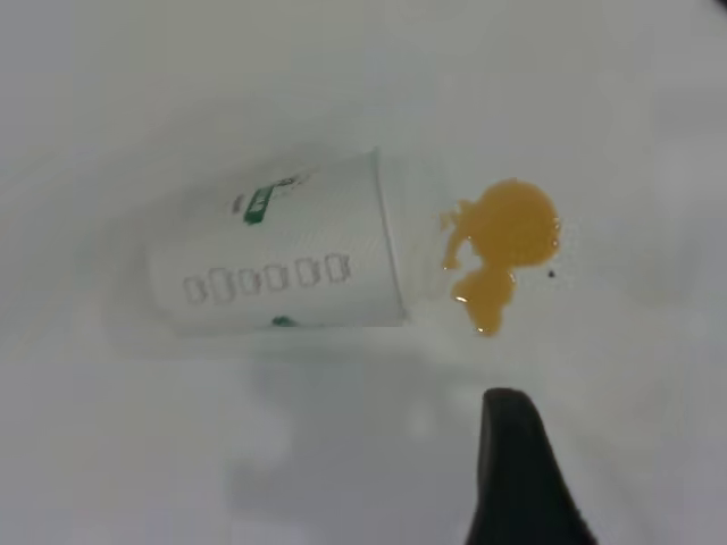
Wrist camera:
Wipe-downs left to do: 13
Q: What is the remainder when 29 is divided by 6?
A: The remainder is 5.
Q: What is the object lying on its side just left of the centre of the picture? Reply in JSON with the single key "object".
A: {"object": "cup"}
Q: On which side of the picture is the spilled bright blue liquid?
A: Right side, but it's orange-brown, not blue.
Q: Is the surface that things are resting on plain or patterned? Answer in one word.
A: Plain
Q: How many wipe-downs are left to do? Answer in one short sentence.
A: There are 13 wipe-downs left to do.
Q: What is the Euclidean distance between the cup @ (285,261) and the stain @ (506,243) in cm? Return JSON.
A: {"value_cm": 15.1}
